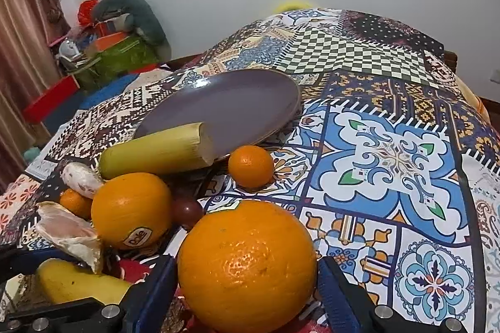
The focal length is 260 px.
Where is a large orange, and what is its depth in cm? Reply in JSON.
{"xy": [246, 261], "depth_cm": 9.4}
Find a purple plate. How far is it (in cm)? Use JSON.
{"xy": [242, 106], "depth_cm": 27.8}
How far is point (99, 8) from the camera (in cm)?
117.5
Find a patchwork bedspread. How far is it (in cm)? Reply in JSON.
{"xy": [396, 171], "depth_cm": 17.3}
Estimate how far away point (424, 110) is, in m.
0.21
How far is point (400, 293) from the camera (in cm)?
11.6
